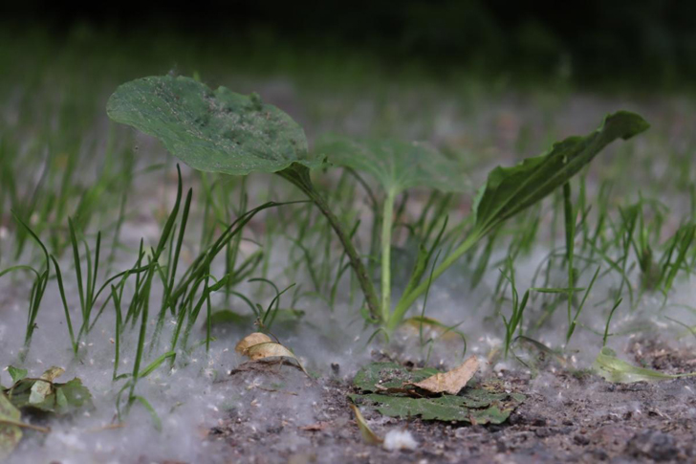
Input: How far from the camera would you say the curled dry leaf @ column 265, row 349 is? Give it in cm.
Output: 38.8 centimeters
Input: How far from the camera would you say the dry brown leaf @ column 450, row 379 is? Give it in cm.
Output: 38.3 centimeters
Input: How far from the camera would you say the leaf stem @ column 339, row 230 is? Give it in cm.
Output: 40.9 centimeters
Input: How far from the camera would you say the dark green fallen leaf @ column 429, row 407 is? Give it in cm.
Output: 36.7 centimeters
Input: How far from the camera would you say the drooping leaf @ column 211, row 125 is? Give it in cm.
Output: 40.0 centimeters
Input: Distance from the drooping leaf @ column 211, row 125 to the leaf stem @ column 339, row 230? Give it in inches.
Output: 2.5 inches
